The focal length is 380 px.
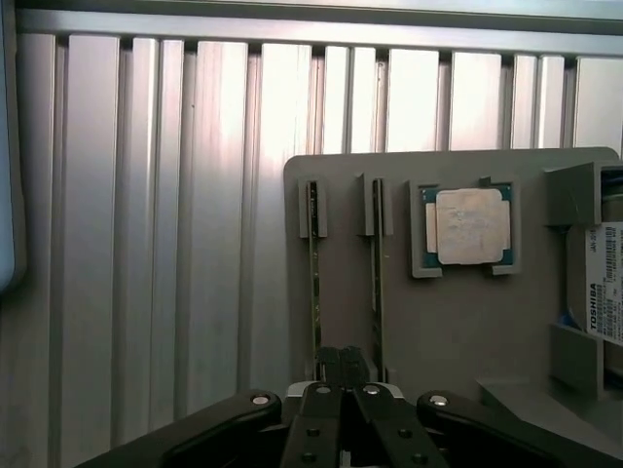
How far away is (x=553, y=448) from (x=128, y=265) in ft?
0.758

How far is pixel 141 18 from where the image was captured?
0.237m

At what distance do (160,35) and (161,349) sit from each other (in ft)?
0.646

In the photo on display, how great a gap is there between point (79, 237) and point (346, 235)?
6.55 inches

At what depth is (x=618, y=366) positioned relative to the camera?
0.192 m

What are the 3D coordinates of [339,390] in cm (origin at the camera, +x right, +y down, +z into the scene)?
(0.8, 4.4, 11.1)

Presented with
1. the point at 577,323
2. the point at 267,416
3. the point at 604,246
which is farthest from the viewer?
the point at 577,323

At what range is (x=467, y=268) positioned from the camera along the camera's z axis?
23.3 centimetres

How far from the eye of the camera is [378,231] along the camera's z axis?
209mm

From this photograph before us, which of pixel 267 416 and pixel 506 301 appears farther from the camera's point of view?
pixel 506 301

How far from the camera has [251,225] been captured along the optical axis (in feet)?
0.787

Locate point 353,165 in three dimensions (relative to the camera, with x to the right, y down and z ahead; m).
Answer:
(0.026, -0.045, 0.233)

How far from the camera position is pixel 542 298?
23.5 cm

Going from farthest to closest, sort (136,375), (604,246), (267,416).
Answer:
(136,375)
(604,246)
(267,416)

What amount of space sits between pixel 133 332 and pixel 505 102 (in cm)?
27.6

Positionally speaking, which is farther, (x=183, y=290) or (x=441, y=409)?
(x=183, y=290)

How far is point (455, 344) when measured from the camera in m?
0.235

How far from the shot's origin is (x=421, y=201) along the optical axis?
0.222 meters

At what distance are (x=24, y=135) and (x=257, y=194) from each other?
5.88 inches

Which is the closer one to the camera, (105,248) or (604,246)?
(604,246)

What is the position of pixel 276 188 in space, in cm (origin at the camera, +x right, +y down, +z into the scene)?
(-2.1, -3.1, 23.9)

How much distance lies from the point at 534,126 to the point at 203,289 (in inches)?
9.19

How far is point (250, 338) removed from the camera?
0.240m
